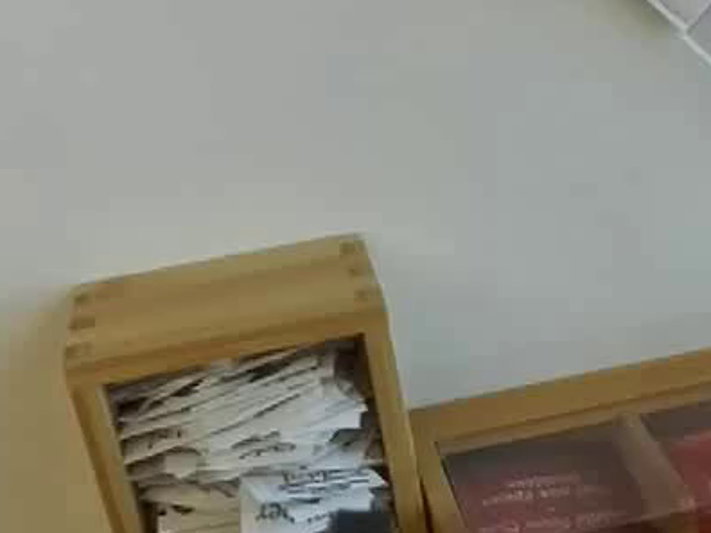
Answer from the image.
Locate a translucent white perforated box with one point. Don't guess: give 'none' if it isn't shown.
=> none
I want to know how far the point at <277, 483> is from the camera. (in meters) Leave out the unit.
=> 0.376
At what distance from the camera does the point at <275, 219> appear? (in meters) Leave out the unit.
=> 0.425
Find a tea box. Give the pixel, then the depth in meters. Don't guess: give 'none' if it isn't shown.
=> <641, 386>, 0.449 m
